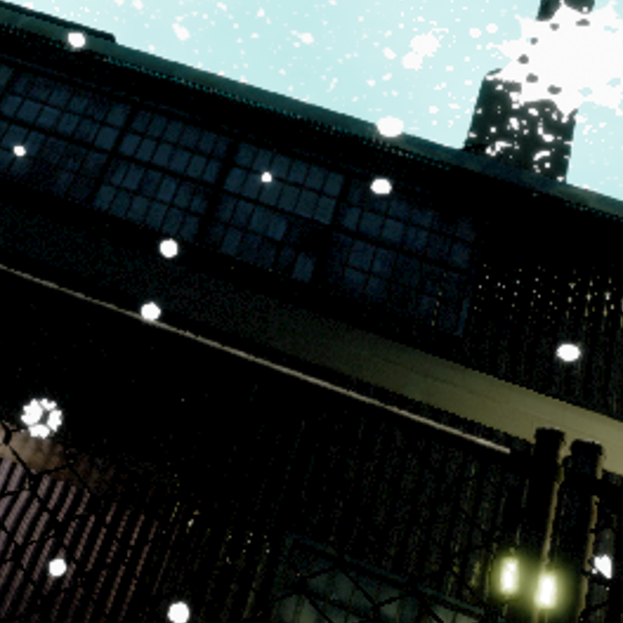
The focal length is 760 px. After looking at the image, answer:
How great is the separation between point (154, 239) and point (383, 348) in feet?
7.95

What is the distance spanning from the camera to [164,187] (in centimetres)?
776

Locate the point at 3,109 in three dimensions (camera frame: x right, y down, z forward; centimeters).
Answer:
(-338, -224, 771)

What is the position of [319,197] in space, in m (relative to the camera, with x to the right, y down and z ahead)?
(0.04, -1.23, 8.09)

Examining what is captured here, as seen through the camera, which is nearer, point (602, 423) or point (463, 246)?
point (602, 423)

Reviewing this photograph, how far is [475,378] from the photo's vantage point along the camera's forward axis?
7.52 meters

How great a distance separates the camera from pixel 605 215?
8.41 meters

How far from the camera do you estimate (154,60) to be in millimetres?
7985

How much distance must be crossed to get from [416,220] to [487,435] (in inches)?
89.3

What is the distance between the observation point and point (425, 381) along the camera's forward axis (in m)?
7.41

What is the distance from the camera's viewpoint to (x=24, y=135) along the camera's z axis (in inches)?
301

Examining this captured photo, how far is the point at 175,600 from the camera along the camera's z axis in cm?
623

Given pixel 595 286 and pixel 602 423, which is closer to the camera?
pixel 602 423

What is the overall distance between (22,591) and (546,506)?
24.4ft

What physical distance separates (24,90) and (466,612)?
6680 mm

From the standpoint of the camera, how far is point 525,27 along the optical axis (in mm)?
1049

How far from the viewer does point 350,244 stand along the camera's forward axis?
7953 mm

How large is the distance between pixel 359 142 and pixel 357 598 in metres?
4.46

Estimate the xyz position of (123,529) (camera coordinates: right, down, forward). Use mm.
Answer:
(-2081, 2378, 8202)

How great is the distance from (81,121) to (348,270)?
10.8 feet
